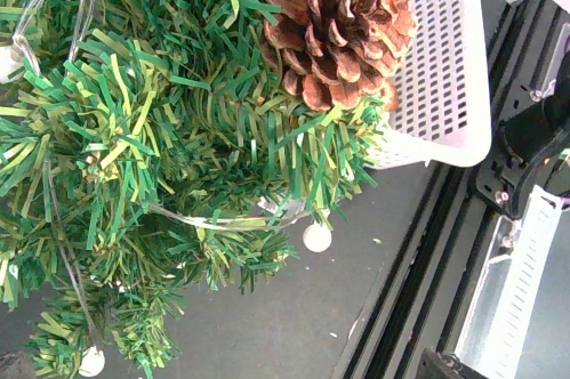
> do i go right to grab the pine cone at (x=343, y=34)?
yep
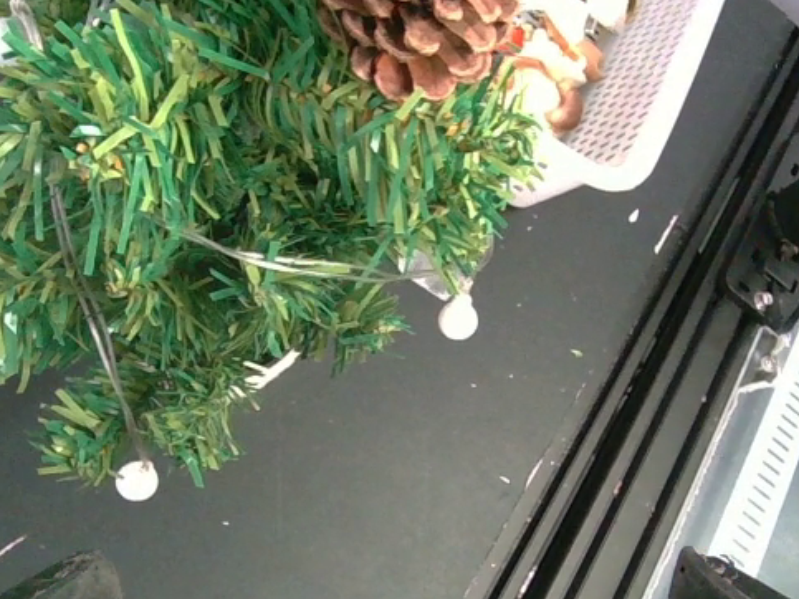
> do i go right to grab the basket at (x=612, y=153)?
yep
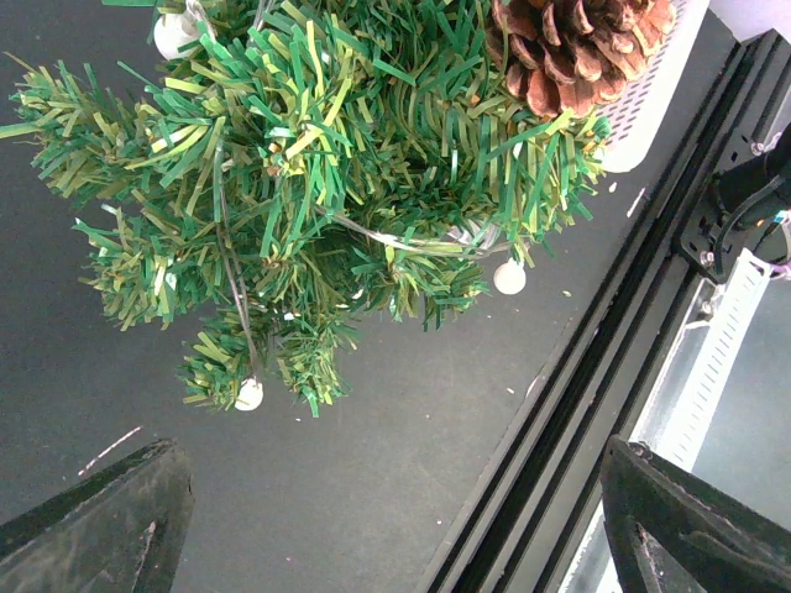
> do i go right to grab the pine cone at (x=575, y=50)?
yep
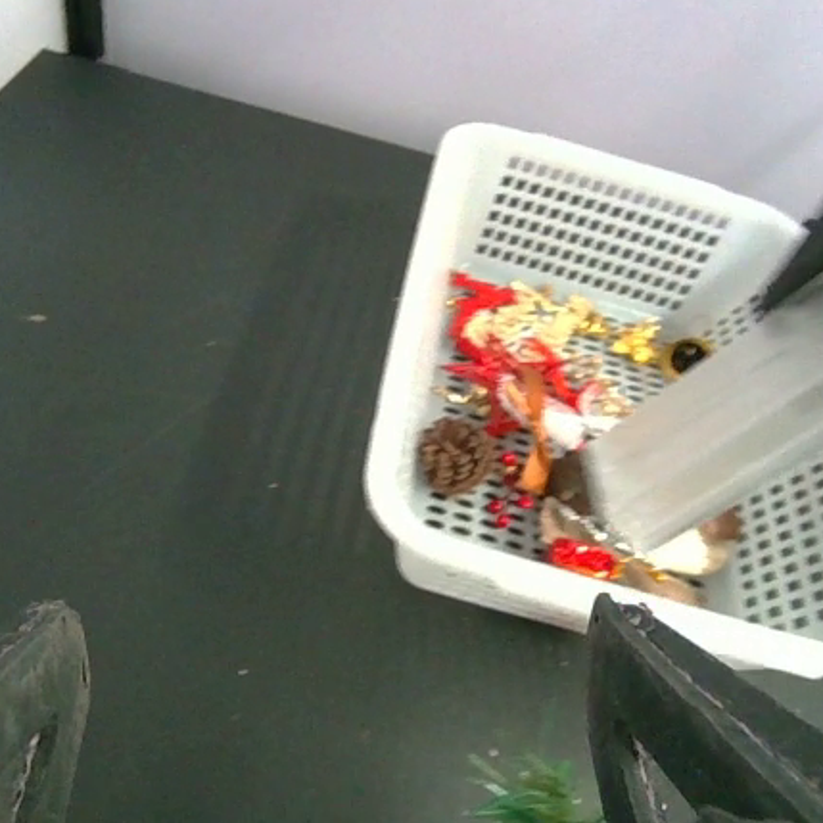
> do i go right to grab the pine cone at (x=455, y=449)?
yep
